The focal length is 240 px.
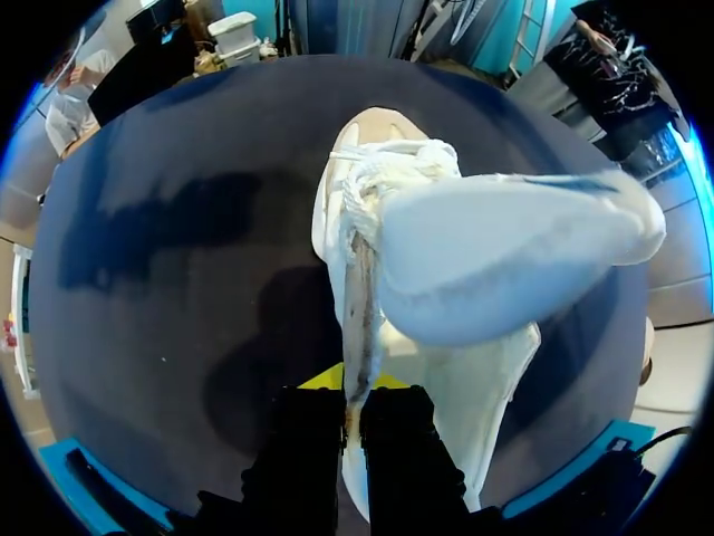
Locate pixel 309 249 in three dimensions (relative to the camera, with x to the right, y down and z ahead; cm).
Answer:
(-3.5, -1.8, 18.1)

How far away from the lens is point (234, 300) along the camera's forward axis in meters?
0.170

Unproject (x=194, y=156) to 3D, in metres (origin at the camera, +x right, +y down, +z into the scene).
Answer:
(-0.172, -0.125, 0.188)

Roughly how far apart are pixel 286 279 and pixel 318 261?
0.094 ft

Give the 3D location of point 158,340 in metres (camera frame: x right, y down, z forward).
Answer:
(-0.182, 0.062, 0.157)

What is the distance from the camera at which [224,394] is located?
6.13 inches

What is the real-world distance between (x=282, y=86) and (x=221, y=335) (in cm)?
28.2

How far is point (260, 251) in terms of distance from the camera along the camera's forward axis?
0.178m

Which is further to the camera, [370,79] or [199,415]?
[370,79]

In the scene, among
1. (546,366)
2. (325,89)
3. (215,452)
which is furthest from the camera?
(325,89)

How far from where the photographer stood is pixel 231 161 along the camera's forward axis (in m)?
0.189

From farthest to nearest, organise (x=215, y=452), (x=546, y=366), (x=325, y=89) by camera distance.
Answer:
(x=325, y=89), (x=546, y=366), (x=215, y=452)

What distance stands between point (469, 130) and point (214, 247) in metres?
0.300

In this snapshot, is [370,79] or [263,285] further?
[370,79]

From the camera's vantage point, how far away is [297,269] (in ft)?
0.584

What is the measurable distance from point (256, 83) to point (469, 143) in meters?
0.275

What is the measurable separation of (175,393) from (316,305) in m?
0.164

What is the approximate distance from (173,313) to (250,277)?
8.6 cm

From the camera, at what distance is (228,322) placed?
0.167 m

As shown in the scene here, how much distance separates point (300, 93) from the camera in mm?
210

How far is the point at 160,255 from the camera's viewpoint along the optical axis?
16.9cm

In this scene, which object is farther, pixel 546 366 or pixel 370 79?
pixel 370 79

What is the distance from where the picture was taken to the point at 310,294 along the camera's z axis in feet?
0.577
